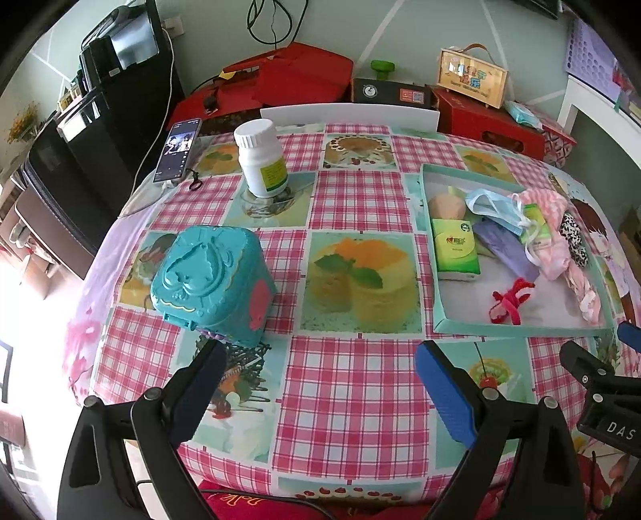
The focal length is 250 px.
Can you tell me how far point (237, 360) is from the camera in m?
0.21

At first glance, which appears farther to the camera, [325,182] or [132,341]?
[325,182]

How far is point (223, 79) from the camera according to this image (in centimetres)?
52.2

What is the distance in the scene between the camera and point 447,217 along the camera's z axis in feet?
0.79

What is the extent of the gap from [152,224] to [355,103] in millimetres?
456

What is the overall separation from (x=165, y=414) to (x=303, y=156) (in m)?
0.40

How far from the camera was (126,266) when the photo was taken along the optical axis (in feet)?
0.89

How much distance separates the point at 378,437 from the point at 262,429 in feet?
0.31

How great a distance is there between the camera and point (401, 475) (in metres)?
0.14

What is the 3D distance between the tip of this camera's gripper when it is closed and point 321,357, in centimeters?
8.3

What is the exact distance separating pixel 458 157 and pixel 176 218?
18.86 inches

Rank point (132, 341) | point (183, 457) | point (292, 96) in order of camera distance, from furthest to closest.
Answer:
point (292, 96) > point (132, 341) > point (183, 457)

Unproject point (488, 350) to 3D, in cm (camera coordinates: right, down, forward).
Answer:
(16.0, 7.1, 18.5)

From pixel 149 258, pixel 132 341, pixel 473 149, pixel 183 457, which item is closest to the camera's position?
pixel 183 457

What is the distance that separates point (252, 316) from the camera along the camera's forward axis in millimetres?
186

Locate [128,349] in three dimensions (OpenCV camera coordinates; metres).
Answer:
(-0.221, 0.085, 0.213)

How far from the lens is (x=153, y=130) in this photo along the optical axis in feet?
1.67

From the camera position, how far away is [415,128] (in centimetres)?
44.4

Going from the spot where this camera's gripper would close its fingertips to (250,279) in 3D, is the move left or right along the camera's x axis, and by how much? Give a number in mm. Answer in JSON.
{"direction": "left", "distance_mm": 47}

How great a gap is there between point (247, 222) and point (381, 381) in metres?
0.24

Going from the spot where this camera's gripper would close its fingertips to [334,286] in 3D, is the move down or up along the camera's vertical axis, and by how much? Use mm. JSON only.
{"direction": "up", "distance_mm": 24}

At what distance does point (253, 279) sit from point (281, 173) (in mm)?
186

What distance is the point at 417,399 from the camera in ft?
0.57

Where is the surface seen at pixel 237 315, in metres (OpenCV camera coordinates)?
(-0.055, 0.027, 0.159)

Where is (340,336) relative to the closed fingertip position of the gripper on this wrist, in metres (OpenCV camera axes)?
(0.019, 0.020, 0.083)

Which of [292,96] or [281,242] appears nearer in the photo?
[281,242]

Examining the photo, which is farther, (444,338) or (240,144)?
(240,144)
